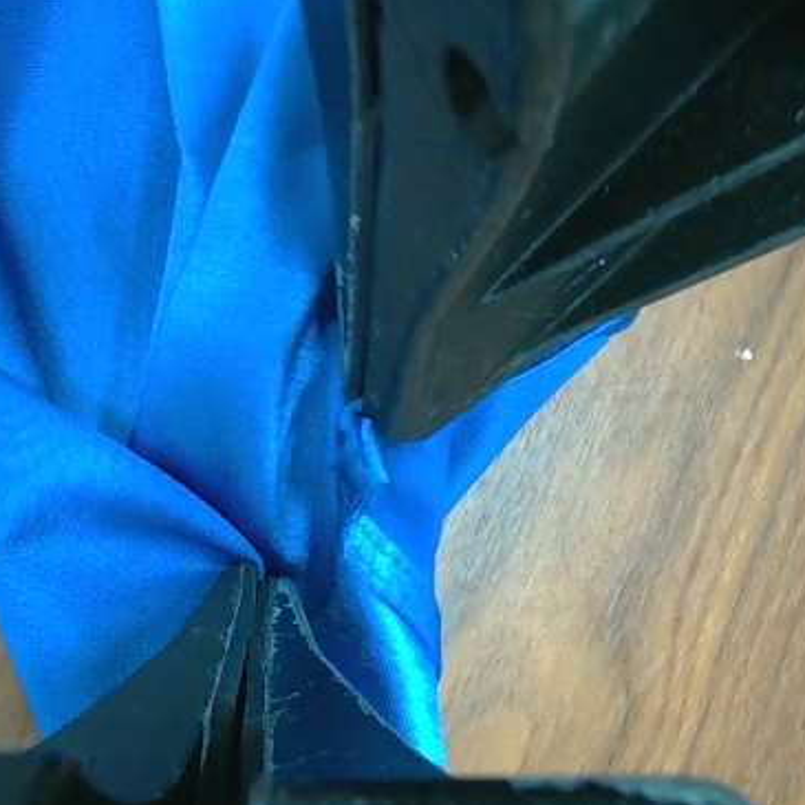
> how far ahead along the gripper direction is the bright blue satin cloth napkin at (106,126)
Approx. 6.2 cm.
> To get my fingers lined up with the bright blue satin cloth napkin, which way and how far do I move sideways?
Left 2.6 cm.
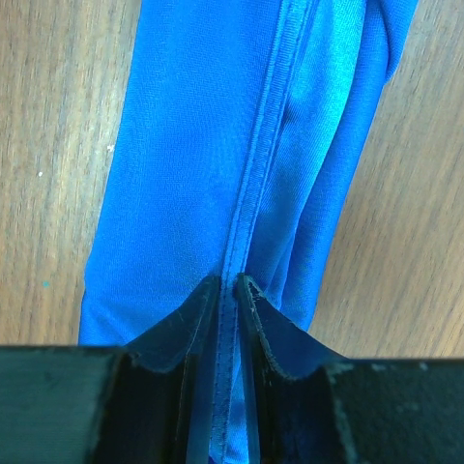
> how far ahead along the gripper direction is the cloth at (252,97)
Approx. 3.4 cm.
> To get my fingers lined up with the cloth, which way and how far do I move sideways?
Right 0.9 cm.
